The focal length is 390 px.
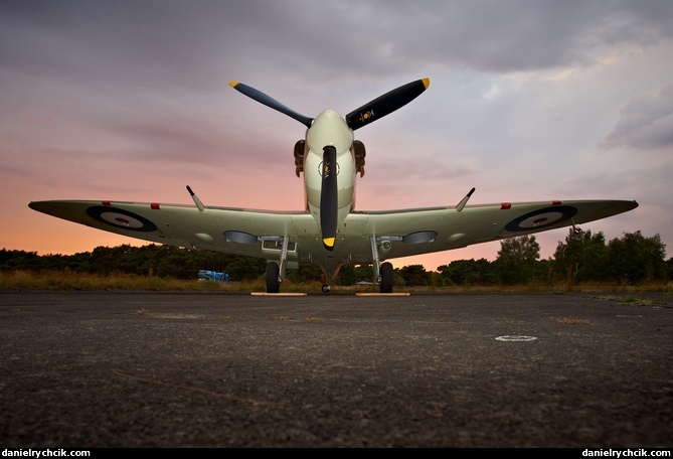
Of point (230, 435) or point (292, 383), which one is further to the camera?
point (292, 383)

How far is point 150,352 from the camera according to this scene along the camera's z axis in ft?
7.40

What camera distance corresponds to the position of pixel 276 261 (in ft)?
40.4

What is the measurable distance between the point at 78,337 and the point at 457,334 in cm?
280

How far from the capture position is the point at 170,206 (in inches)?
428

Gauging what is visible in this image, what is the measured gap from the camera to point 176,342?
261cm

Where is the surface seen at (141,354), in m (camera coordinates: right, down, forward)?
(-1.09, 0.70, 2.20)

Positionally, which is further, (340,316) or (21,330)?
(340,316)

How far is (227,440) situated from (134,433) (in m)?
0.27

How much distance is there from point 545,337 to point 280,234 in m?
9.71

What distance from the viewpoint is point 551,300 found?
8062 mm

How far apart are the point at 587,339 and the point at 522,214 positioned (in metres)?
9.79

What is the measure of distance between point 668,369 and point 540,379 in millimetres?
663

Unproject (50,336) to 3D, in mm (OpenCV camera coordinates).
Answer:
(-2098, 787, 2889)

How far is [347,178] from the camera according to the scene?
10.5 meters

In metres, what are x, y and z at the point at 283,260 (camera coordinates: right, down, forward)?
(-1.56, 0.90, 11.52)

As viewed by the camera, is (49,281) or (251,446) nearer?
(251,446)

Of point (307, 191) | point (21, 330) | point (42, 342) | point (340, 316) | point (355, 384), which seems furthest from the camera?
point (307, 191)

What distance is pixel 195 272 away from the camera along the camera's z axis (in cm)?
5975

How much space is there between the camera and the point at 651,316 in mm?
4520

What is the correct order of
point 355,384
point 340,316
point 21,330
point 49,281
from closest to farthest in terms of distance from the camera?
point 355,384 < point 21,330 < point 340,316 < point 49,281

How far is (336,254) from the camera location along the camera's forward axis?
537 inches

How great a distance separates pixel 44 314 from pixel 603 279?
6958 centimetres
